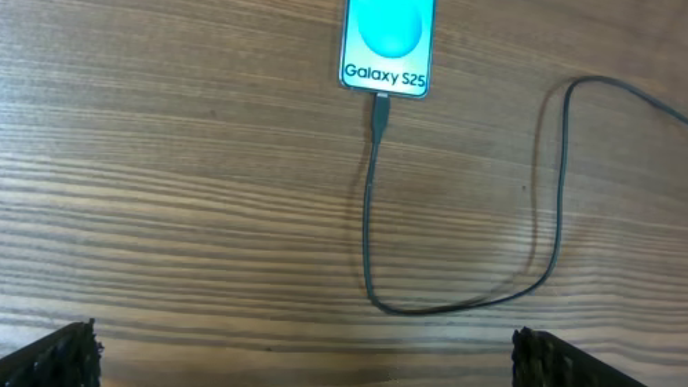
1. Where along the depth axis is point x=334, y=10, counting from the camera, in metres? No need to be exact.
0.32 metres
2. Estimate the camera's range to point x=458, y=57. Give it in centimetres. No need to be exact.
36 centimetres
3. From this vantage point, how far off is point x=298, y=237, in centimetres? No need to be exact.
32 centimetres
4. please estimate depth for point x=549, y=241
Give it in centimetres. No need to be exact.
40 centimetres
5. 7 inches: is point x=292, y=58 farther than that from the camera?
yes
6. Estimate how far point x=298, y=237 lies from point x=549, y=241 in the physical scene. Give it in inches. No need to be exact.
9 inches
